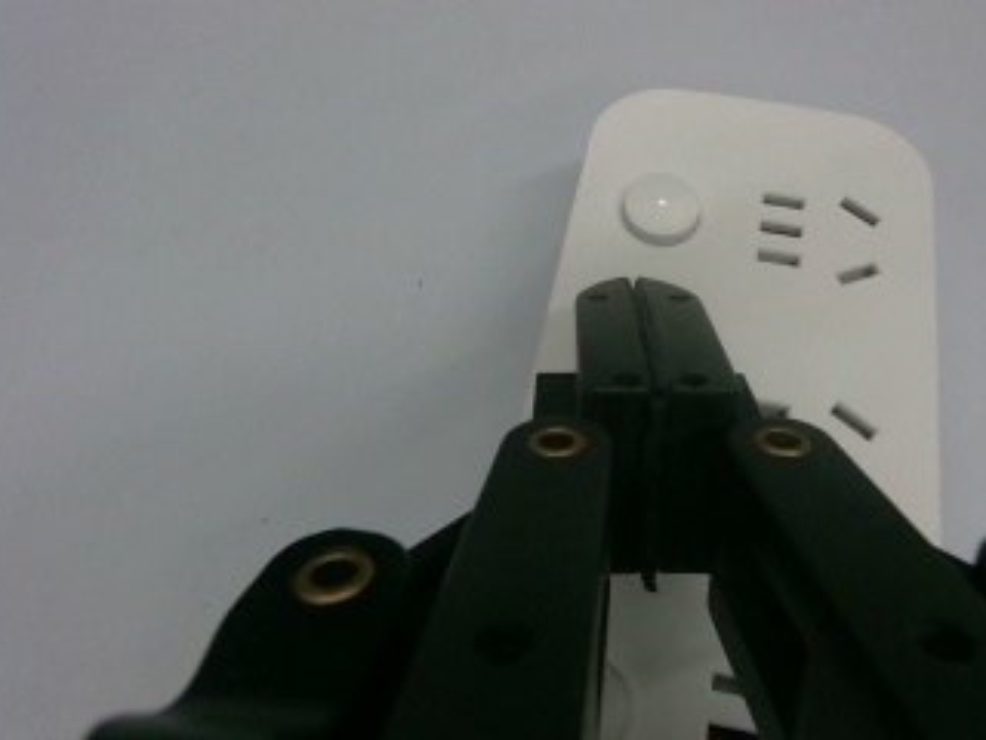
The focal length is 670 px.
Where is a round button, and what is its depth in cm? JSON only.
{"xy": [660, 208], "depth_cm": 12.6}
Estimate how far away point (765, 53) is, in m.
0.187
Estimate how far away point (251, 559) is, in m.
0.129
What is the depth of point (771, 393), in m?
0.113
